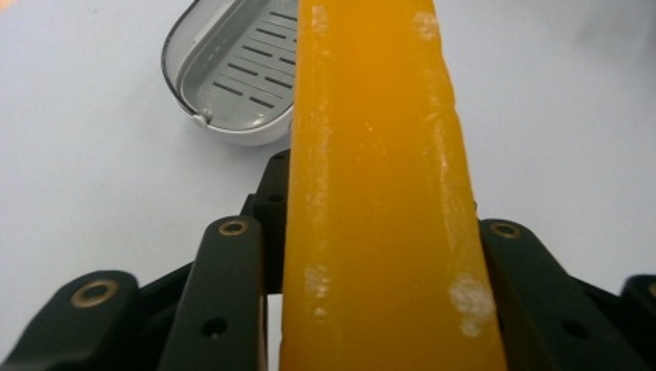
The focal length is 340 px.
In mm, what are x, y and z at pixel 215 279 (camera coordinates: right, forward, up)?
(-21, 63, -18)

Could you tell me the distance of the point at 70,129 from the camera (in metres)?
0.23

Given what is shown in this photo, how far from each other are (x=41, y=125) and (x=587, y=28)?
0.42m

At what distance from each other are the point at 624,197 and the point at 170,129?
0.32m

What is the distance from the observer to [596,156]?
0.24 m

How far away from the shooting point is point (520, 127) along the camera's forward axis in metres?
0.25

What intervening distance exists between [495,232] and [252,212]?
59 millimetres

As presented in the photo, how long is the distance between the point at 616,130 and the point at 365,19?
259 mm

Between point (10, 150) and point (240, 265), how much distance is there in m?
0.26

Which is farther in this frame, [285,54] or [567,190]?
[567,190]

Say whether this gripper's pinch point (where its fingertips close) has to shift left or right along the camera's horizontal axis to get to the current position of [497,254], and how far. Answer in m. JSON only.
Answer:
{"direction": "right", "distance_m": 0.031}

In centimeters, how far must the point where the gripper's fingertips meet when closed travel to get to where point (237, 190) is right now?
13.2

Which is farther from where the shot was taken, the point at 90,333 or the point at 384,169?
the point at 384,169

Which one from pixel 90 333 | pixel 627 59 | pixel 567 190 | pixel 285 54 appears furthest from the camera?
pixel 627 59

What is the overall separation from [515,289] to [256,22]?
0.23 m

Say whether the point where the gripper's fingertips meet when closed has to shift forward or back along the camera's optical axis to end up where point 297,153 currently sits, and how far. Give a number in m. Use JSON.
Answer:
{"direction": "back", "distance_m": 0.030}

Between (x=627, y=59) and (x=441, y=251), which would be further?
(x=627, y=59)

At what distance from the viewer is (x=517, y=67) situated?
0.26 m

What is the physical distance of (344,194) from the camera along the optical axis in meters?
0.07

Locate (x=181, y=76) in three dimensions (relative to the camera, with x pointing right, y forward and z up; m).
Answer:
(-0.089, 0.204, 0.067)

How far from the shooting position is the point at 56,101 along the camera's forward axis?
9.29 inches

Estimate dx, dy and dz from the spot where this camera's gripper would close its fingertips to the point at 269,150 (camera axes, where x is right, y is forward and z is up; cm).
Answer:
(-4.5, 12.4, 2.0)

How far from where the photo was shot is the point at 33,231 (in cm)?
21.1

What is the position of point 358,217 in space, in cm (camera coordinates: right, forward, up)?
(0.6, 7.1, -0.7)

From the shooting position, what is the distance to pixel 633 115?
0.26 meters

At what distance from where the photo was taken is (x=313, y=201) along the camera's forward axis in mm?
72

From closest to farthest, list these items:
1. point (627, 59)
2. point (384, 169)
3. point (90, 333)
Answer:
point (90, 333)
point (384, 169)
point (627, 59)
